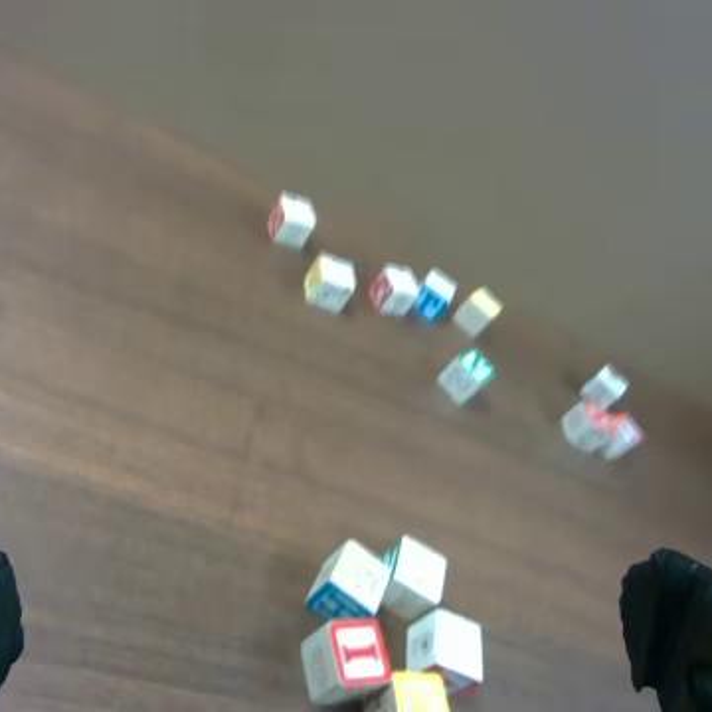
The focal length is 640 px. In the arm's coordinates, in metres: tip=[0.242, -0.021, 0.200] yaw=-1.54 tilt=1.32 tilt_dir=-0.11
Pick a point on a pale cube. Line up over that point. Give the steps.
Pale cube: pixel (444, 635)
Where the gripper would land: below the image
Error right in the image ≈ 0.166 m
Error up in the image ≈ 0.100 m
Image right, in the arm's axes = (cos(yaw), sin(yaw)) = (cos(-1.54), sin(-1.54)) = (0.031, -1.000)
Image up, in the arm's axes = (-sin(yaw), cos(yaw)) = (1.000, 0.031)
Move = error right × image right + error up × image up = 0.166 × (0.031, -1.000) + 0.100 × (1.000, 0.031) = (0.105, -0.163) m
Goal = tip + move = (0.242, -0.021) + (0.105, -0.163) = (0.347, -0.184) m
Distance to move = √(0.105² + (-0.163)²) = 0.194 m
Lined up to begin with (within 0.02 m)? 0.194 ≥ 0.02, so no
